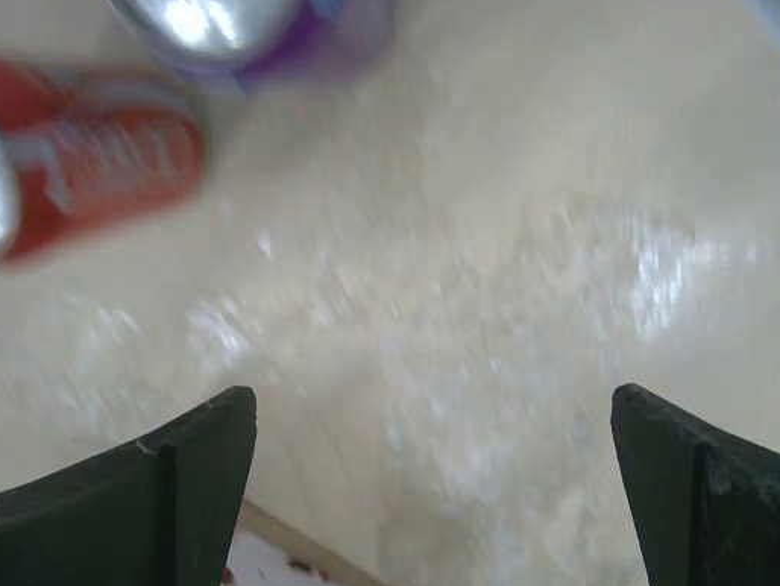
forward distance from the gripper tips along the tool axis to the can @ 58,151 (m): 0.069
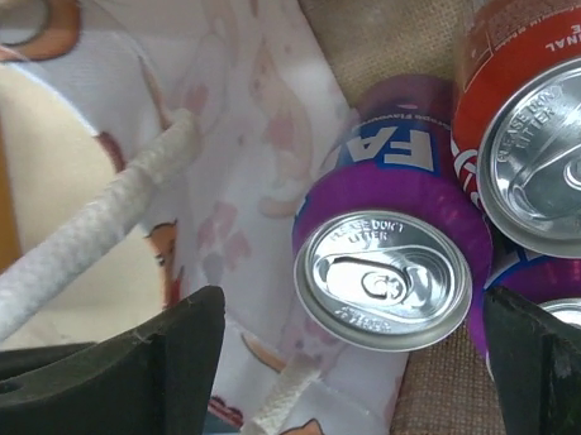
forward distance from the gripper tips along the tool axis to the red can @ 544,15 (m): 0.033
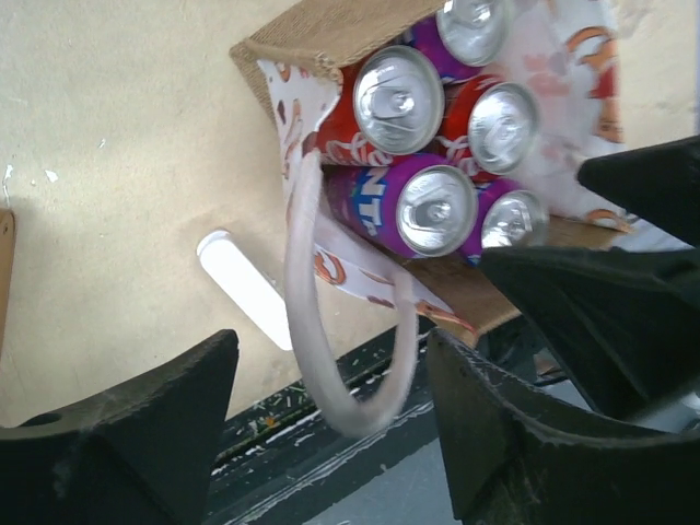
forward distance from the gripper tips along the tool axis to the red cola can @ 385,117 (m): 0.120
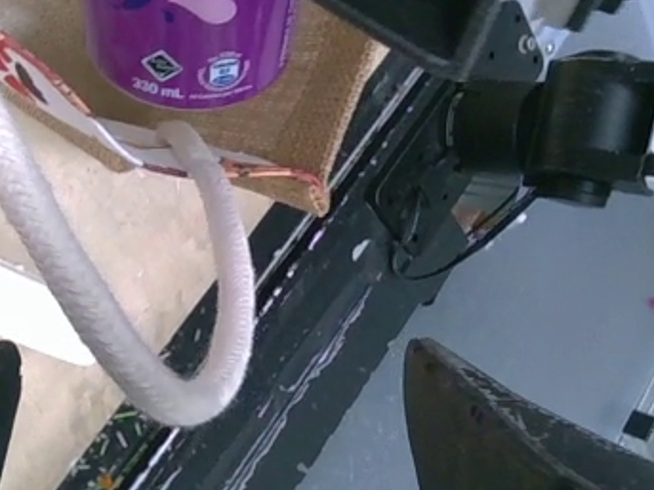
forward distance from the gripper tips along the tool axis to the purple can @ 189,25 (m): 0.086
